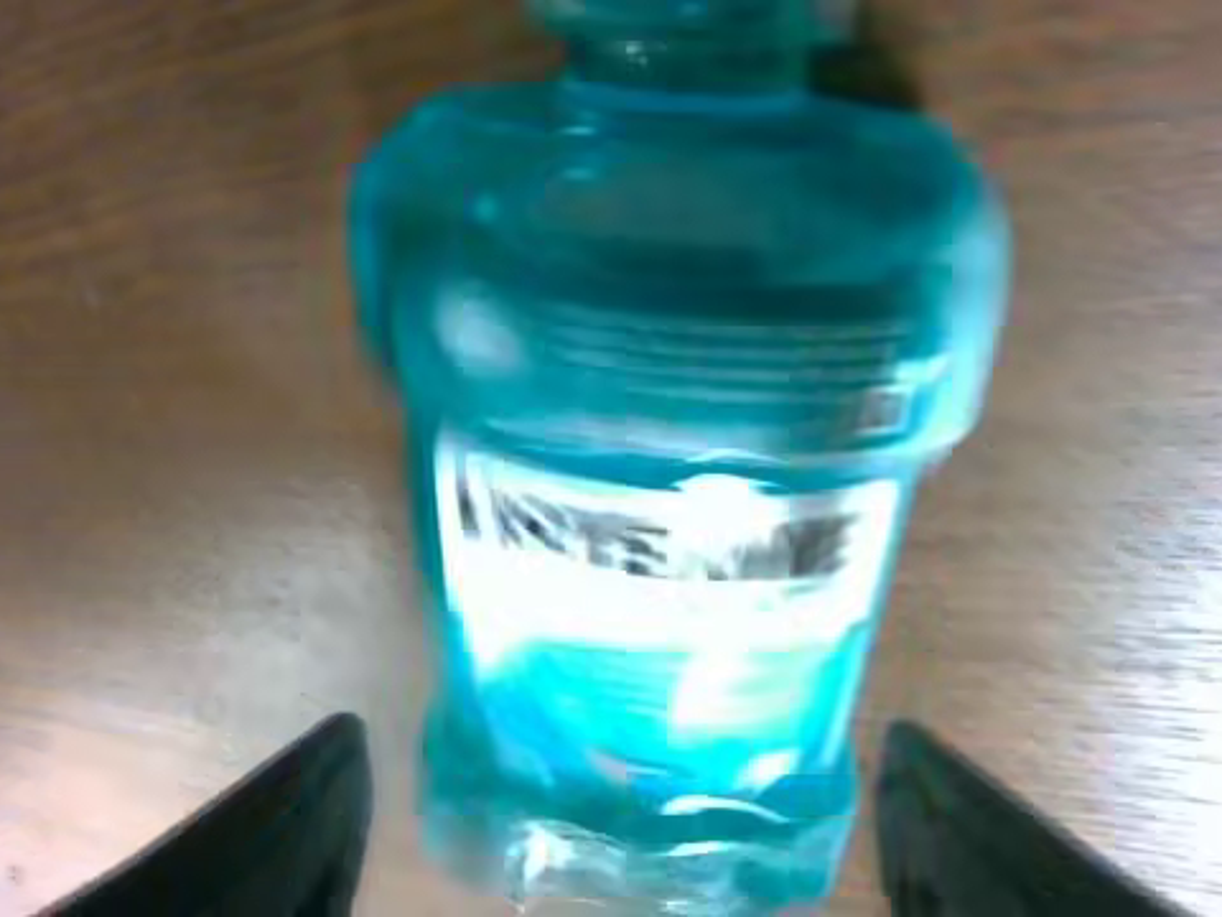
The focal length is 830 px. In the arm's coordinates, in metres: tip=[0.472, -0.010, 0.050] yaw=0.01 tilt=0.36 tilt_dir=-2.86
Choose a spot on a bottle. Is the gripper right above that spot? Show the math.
Bottle: at (665, 513)
Spot straight below the gripper: (652, 682)
Gap right in the image ≈ 0.000 m
Gap up in the image ≈ 0.025 m
Image right, in the arm's axes = (cos(yaw), sin(yaw)) = (cos(0.01), sin(0.01)) = (1.000, 0.010)
Image up, in the arm's axes = (-sin(yaw), cos(yaw)) = (-0.010, 1.000)
Move = gap right · image right + gap up · image up = 0.000 · (1.000, 0.010) + 0.025 · (-0.010, 1.000) = (0.000, 0.025) m
New position = tip + move = (0.472, -0.010) + (0.000, 0.025) = (0.472, 0.015) m
Distance to move = √(0.000² + 0.025²) = 0.025 m
Lined up (within 0.02 m)? 0.025 ≥ 0.02, so no
